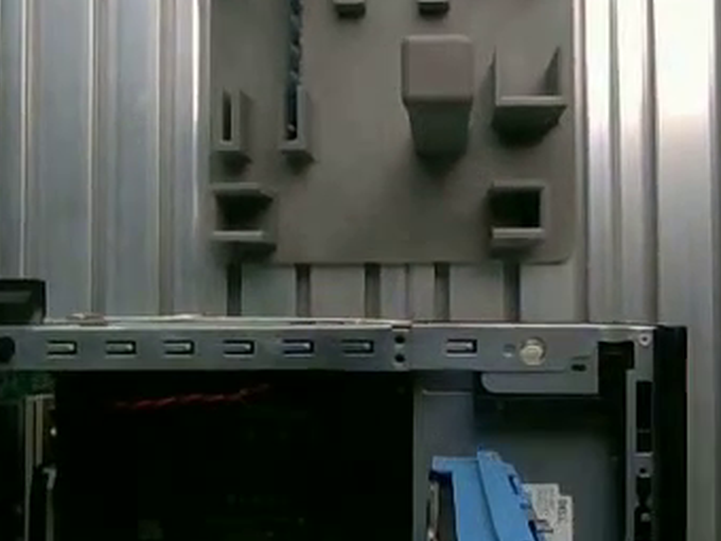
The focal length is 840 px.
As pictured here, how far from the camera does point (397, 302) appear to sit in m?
0.48

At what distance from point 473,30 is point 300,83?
0.336 ft

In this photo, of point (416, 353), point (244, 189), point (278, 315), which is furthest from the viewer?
point (278, 315)

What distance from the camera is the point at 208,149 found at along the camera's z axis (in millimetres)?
488

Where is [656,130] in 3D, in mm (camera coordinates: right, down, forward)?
(170, -80, 469)

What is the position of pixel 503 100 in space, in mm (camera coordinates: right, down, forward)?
(75, -88, 434)

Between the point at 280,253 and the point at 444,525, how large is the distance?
30.0 cm

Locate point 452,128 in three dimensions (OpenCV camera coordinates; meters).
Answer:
(0.046, -0.070, 0.413)

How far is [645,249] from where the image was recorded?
0.47 meters

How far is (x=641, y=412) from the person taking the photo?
0.30 metres

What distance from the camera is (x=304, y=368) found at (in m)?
0.31

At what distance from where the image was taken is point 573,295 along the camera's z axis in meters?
0.47

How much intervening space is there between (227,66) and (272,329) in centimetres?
22.9

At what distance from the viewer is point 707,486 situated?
45.3 centimetres

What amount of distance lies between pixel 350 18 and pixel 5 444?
30.7 cm

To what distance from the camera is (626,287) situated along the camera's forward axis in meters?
0.47

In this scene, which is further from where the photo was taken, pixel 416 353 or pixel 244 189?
pixel 244 189

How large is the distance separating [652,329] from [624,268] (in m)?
0.17

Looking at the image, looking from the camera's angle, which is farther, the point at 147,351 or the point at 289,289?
the point at 289,289

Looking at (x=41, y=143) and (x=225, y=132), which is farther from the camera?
(x=41, y=143)

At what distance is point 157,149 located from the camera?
50.0cm

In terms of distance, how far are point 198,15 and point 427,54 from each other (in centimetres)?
21.0

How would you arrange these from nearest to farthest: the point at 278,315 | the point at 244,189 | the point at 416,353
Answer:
the point at 416,353
the point at 244,189
the point at 278,315
